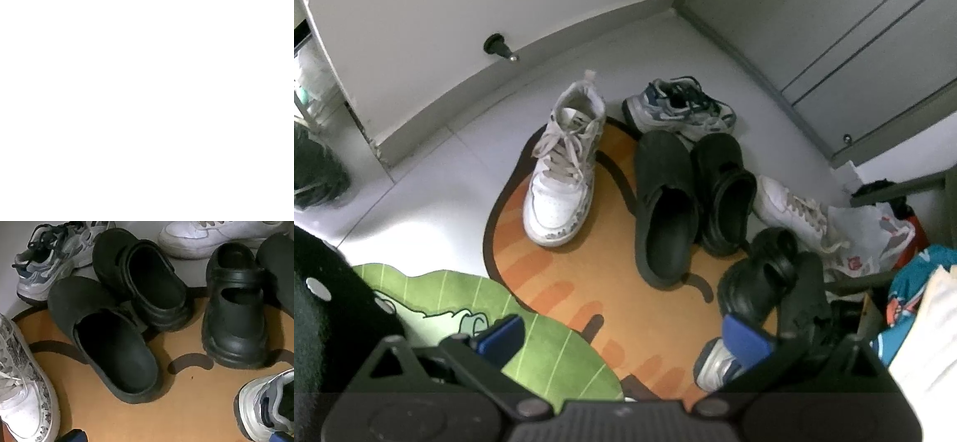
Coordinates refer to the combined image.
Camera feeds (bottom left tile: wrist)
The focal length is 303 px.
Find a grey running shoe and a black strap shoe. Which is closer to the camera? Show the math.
Grey running shoe: pixel (58, 254), depth ~ 50.4 cm
Black strap shoe: pixel (234, 308), depth ~ 45.4 cm
Compare the depths: 45.4 < 50.4
Closer: black strap shoe
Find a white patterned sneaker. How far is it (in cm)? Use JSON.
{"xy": [15, 378], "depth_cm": 42.6}
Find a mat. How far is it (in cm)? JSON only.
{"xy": [176, 412], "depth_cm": 47.7}
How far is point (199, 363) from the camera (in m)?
0.51
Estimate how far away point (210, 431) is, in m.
0.46
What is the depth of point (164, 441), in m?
0.46
